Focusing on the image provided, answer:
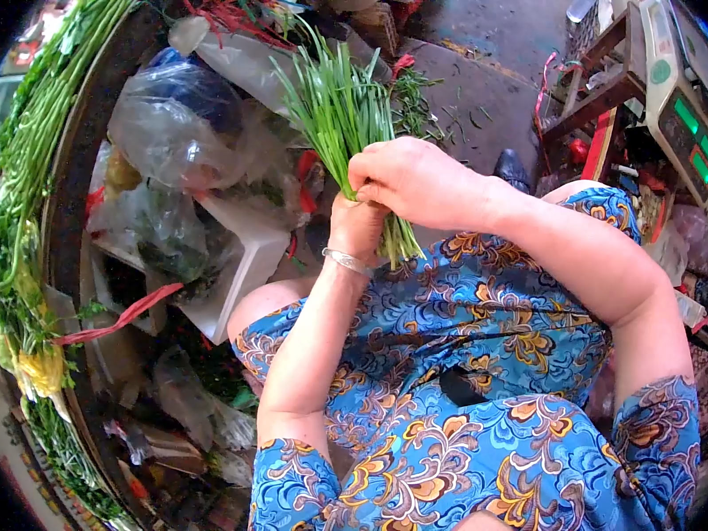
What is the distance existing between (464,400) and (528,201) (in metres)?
0.25

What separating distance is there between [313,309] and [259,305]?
0.393 ft

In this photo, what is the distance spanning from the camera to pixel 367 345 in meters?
0.38

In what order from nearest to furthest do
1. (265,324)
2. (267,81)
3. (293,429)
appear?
(293,429)
(265,324)
(267,81)

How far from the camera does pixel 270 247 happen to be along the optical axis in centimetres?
70.7

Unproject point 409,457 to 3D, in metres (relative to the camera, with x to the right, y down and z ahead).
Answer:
(0.049, 0.174, 0.198)

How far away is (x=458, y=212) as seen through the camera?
0.20 m

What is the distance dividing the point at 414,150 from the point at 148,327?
1297 millimetres

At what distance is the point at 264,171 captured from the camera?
2.181 feet

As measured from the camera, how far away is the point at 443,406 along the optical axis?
0.970 feet

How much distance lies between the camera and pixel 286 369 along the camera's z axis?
0.940ft

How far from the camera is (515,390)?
0.918 feet

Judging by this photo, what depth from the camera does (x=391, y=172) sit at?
0.20 meters

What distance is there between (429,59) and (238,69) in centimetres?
52.8

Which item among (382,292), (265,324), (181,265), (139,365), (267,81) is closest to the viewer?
(265,324)

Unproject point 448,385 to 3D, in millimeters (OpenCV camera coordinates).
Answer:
(122, 158, 316)

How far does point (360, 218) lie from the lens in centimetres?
27.1

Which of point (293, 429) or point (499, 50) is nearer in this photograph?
point (293, 429)

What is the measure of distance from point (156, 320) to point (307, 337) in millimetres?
1046

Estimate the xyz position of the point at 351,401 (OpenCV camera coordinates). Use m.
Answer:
(-0.005, 0.195, 0.354)

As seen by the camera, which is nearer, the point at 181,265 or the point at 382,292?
the point at 382,292

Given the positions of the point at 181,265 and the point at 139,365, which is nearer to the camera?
the point at 181,265

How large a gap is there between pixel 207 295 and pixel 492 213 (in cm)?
84.0
